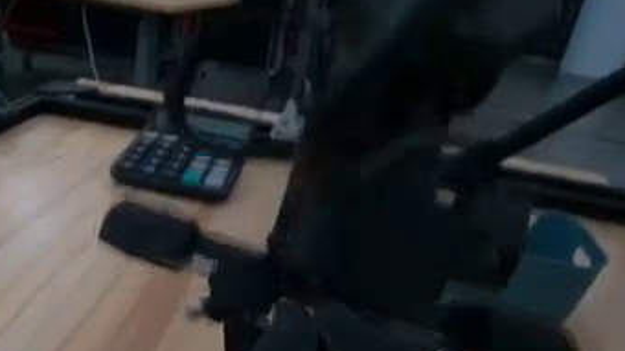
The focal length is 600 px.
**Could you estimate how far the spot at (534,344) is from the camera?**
Maybe 220 millimetres.

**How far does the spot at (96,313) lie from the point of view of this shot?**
Roughly 364 millimetres from the viewpoint.

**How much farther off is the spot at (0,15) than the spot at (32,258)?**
The spot at (0,15) is farther by 2779 millimetres.

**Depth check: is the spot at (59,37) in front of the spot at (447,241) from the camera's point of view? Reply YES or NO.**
NO.

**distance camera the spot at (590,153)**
Maybe 3900 millimetres.

